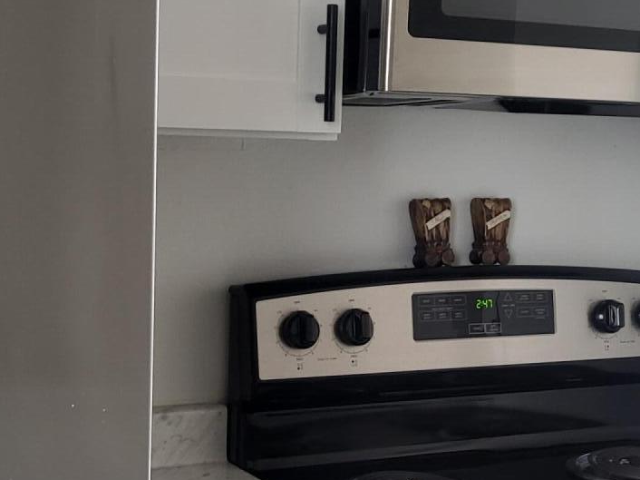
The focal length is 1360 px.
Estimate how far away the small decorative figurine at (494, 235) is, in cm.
203.1
